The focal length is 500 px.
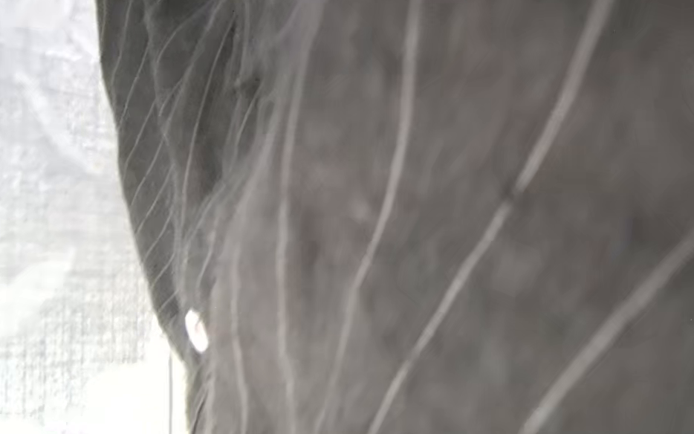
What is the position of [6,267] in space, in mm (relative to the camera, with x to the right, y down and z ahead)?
(-375, 60, 628)

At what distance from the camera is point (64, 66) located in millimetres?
676

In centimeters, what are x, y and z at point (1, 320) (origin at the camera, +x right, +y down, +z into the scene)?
(-38.0, 11.5, 61.9)

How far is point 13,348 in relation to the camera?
0.62 m

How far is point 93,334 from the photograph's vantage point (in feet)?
2.13

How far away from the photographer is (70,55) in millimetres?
679

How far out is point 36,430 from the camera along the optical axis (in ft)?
2.01

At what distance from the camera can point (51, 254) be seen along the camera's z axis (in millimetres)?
646

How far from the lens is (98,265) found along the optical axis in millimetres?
661

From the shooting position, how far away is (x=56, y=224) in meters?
0.65

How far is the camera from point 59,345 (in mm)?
634

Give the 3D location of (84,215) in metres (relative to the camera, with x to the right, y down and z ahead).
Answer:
(-0.307, 0.005, 0.663)
